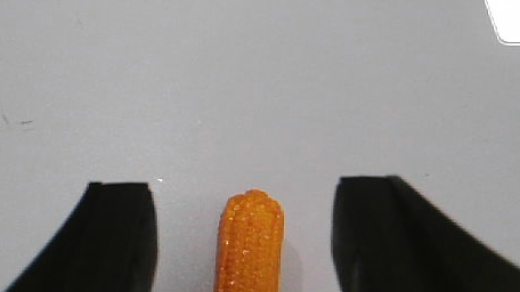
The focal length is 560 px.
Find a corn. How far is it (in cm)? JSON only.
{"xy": [251, 221], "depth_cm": 38.0}
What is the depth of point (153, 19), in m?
0.59
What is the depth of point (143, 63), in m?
0.55
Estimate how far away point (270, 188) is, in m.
0.44
